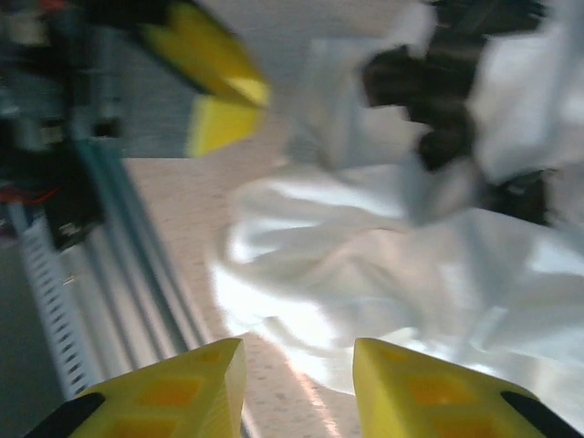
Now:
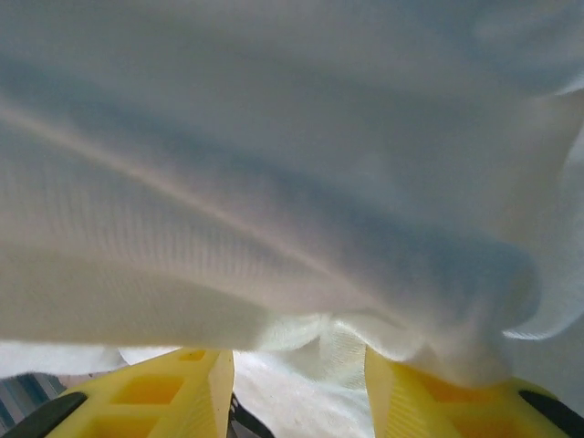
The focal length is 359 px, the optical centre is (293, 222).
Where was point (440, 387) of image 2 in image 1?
on the gripper
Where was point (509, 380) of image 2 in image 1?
on the gripper
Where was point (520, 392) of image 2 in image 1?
on the gripper
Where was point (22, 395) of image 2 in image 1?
[139, 258]
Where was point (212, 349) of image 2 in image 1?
moved
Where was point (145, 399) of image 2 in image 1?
on the gripper
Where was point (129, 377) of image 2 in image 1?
on the gripper
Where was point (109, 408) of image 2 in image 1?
on the gripper
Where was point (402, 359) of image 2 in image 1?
moved
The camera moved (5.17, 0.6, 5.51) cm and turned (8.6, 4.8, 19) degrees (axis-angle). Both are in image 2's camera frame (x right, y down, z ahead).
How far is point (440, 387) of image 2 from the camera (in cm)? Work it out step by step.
In image 1: it moves with the camera, so can't triangulate
Depth ~ 6.6 cm
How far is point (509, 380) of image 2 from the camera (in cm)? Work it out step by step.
In image 1: it moves with the camera, so can't triangulate
Depth ~ 6.6 cm
